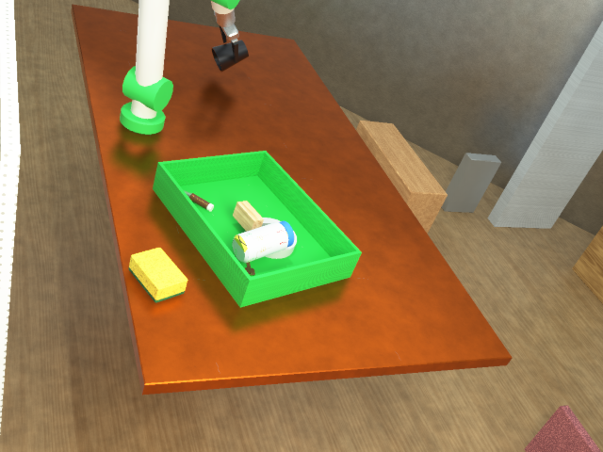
When you look at this photo, can you tell me which of the two, the sponge at pixel column 157, row 274 or the block at pixel column 247, row 216, is positioned farther away from the camera that took it?
[1] the sponge
[2] the block
Answer:
[2] the block
Find the distance between point column 131, row 58 and the camera.
[1] 6.7 feet
[2] 2.5 feet
[3] 4.1 feet
[4] 1.5 feet
Answer:
[1] 6.7 feet
does the cup at pixel column 227, row 55 exceed 3.5 feet in distance from the camera
[1] No
[2] Yes
Answer:
[2] Yes
At what distance from the camera does the jar at pixel column 263, row 241 appear?
[1] 2.7 feet
[2] 4.6 feet
Answer:
[2] 4.6 feet
Report the depth value at point column 359, row 307.
[1] 4.8 feet
[2] 3.2 feet
[3] 7.3 feet
Answer:
[1] 4.8 feet
Any idea how far point column 318, row 427 is from the block at pixel column 247, row 216?
[1] 1.8 feet
[2] 3.4 feet
[3] 0.9 feet
Answer:
[2] 3.4 feet
So which is further, point column 247, row 304 or point column 222, row 430?
[1] point column 222, row 430
[2] point column 247, row 304
Answer:
[1] point column 222, row 430
How far off is point column 318, row 427 from whoever took this picture?
[1] 7.4 feet
[2] 19.2 feet
[3] 11.9 feet
Answer:
[1] 7.4 feet
